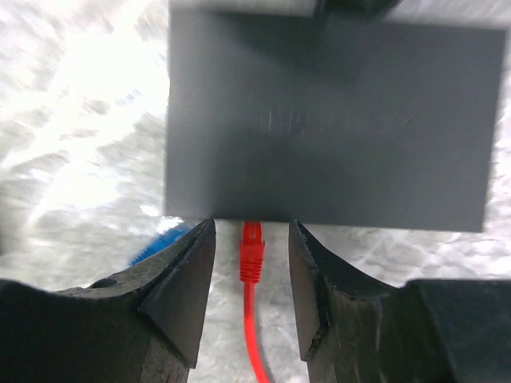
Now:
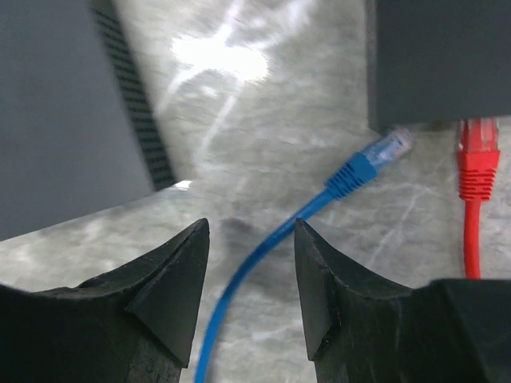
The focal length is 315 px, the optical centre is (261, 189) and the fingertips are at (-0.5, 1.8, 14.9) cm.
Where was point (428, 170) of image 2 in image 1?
[224, 262]
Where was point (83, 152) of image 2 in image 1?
out of view
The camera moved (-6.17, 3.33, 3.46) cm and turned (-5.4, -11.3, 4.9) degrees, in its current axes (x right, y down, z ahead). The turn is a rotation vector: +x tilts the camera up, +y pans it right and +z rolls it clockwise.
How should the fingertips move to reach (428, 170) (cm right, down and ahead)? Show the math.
In image 1: (224, 262)
Lens distortion: small
Without the rotation = (224, 262) rotated by (5.4, 11.3, -4.9) degrees = (291, 231)
Parallax in x = 291 - 428 = -137 px
Pixels from centre = 291 - 261 = 30 px
Depth = (focal length * move right - pixels from centre * move ahead) / parallax = (315 * (-6.17) - 30 * 3.46) / (-137) = (-1943.55 - 103.8) / (-137) = -2047.35 / (-137) = 14.9 cm
Right of the camera = (x - centre x) * depth / focal length = (428 - 261) * 14.9 / 315 = 7.9 cm
Down from the camera = (y - centre y) * depth / focal length = (170 - 189) * 14.9 / 315 = -0.9 cm
From the fingertips = (right, down, depth) - fingertips = (7.9, -0.9, 14.9) - (-0.5, 1.8, 14.9) = (8.4, -2.7, 0.0) cm
Between the fingers? no
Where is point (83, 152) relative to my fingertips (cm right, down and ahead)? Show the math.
In image 1: out of view, so can't triangulate
Depth: about 14.9 cm
Right of the camera = (x - centre x) * depth / focal length = (83 - 261) * 14.9 / 315 = -8.4 cm
Down from the camera = (y - centre y) * depth / focal length = (152 - 189) * 14.9 / 315 = -1.8 cm
From the fingertips = (right, down, depth) - fingertips = (-8.4, -1.8, 14.9) - (-0.5, 1.8, 14.9) = (-7.9, -3.6, 0.0) cm
Between the fingers? no
